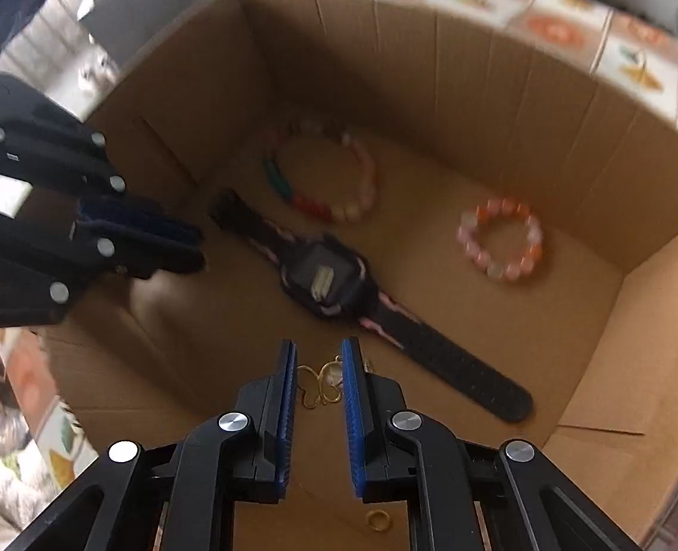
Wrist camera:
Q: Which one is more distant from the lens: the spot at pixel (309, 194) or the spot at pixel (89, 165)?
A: The more distant is the spot at pixel (309, 194).
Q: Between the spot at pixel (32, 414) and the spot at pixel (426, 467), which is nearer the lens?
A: The spot at pixel (426, 467) is closest.
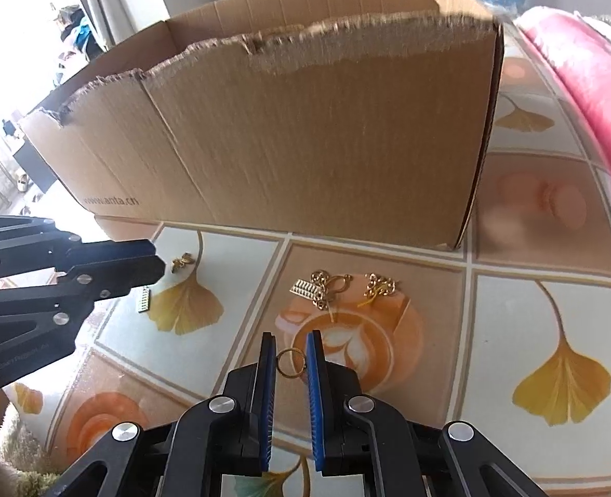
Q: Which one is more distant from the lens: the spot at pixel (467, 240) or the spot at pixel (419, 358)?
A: The more distant is the spot at pixel (467, 240).
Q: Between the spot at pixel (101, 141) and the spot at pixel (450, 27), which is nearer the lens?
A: The spot at pixel (450, 27) is closest.
